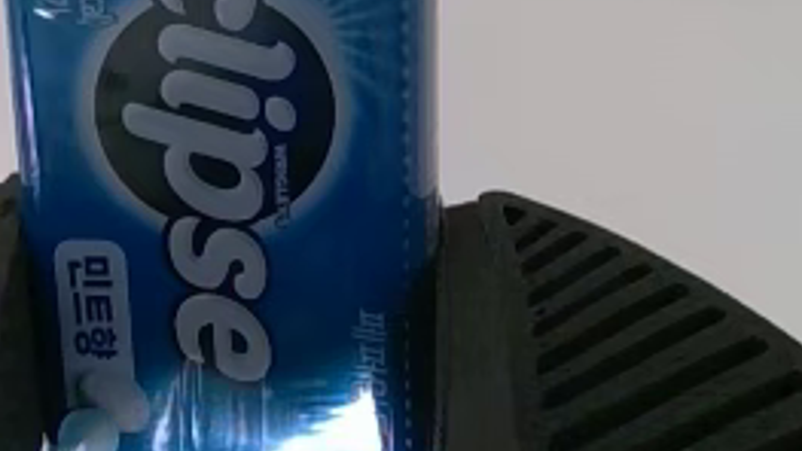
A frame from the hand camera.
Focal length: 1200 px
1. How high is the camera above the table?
0.207 meters
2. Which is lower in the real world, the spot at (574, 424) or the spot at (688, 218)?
the spot at (688, 218)
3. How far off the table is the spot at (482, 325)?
0.115 meters
